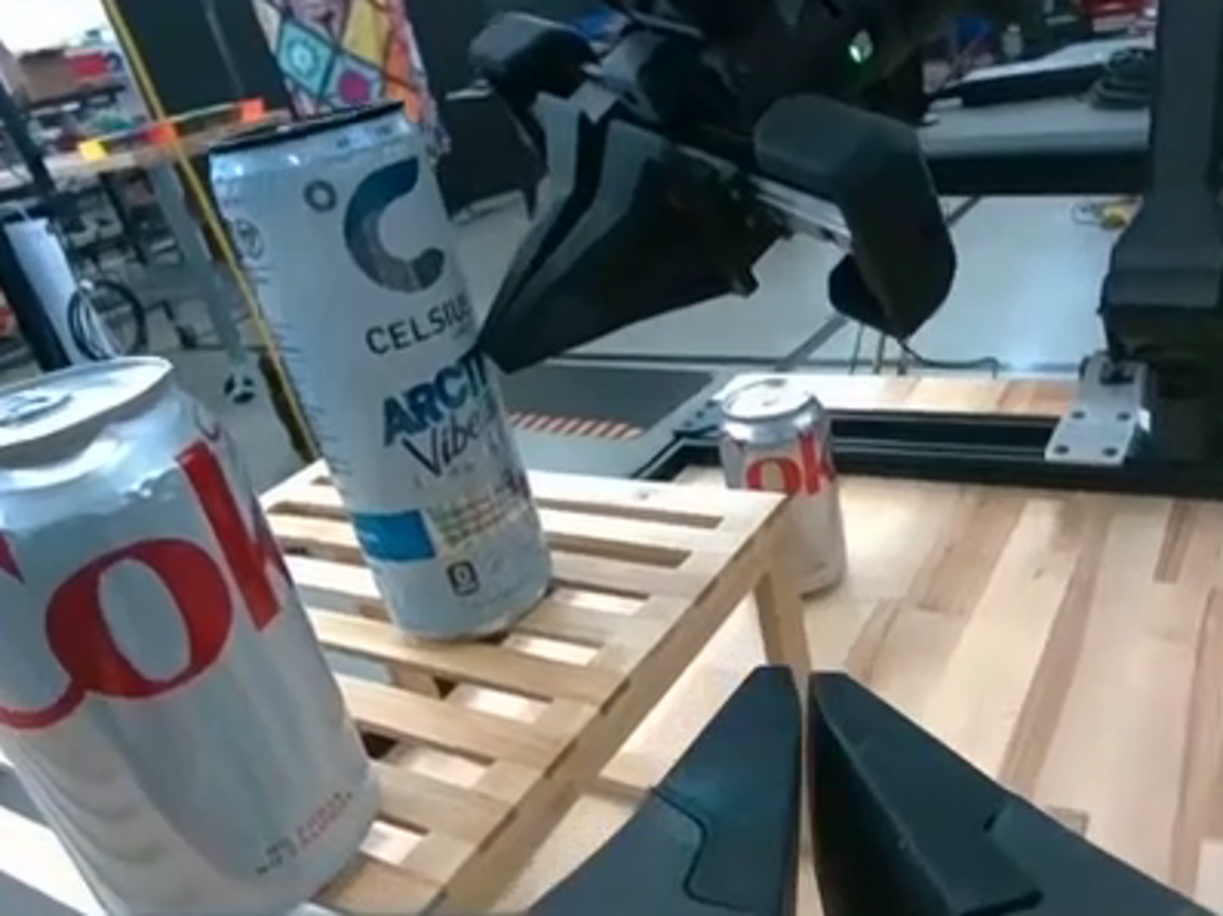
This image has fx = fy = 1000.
To separate the silver-topped can located at x=327, y=195 from the red can located at x=81, y=560 by inserting the gripper between them, on which side of the silver-topped can located at x=327, y=195 does it enter in the image, left or right?
=> left
From the camera's view, which side of the red can located at x=81, y=560 faces away from the silver-topped can located at x=327, y=195, right or left, so a sideways reach there won't hit the silver-topped can located at x=327, y=195?
=> left
